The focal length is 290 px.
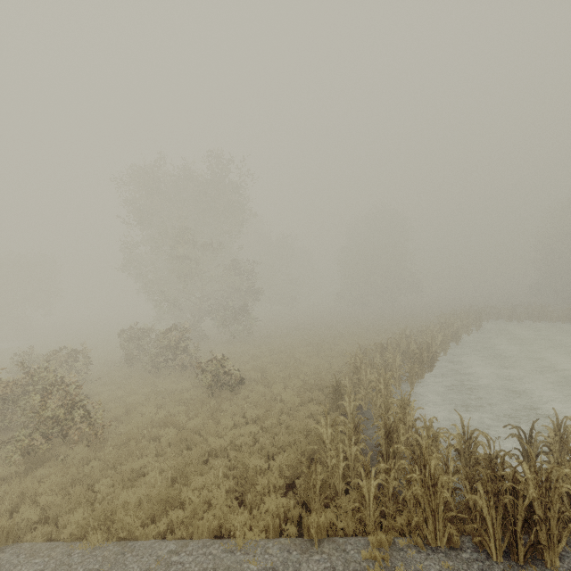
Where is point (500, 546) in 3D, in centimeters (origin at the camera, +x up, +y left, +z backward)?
(-430, -354, -471)

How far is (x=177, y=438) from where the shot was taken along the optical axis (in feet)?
29.7

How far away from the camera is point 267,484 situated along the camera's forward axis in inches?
276

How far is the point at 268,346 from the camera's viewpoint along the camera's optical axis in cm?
2283

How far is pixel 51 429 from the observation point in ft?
27.8

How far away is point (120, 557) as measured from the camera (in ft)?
16.8

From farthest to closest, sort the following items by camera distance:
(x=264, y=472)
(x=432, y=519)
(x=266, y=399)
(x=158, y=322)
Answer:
(x=158, y=322)
(x=266, y=399)
(x=264, y=472)
(x=432, y=519)

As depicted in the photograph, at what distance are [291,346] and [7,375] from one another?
60.9 ft

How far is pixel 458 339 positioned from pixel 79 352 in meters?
25.2

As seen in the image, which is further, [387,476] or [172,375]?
[172,375]

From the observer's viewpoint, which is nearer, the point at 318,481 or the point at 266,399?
the point at 318,481

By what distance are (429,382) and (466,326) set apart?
542 inches

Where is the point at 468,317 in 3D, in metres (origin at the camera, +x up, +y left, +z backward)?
(-3.06, -17.74, -27.62)

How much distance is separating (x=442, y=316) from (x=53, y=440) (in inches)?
1145

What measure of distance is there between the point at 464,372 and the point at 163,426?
15.6 m

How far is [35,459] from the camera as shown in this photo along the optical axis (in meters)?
8.36

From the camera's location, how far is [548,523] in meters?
4.66

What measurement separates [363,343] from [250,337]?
10.4 meters

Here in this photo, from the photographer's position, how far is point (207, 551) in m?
5.15

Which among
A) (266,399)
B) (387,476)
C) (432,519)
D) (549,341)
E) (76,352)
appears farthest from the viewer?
(549,341)

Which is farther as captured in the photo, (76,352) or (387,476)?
(76,352)
